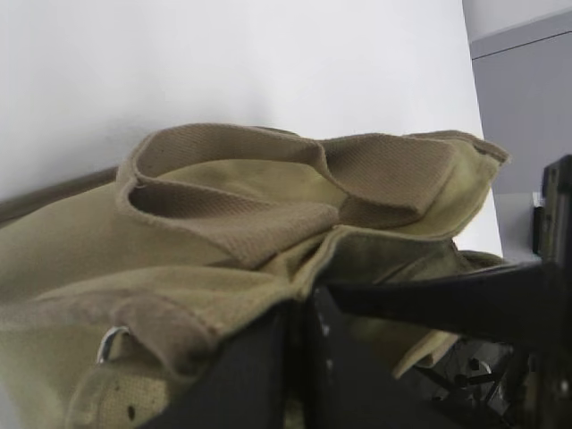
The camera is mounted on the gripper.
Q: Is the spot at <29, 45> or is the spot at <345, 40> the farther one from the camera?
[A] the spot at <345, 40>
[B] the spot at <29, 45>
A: A
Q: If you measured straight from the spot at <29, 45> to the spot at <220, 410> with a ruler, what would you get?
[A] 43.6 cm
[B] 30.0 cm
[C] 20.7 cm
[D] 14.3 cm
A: C
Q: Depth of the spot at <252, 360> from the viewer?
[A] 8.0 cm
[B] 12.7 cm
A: A
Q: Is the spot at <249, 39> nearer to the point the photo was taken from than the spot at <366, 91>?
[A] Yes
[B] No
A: A
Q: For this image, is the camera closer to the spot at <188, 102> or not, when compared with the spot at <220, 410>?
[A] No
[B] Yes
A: A
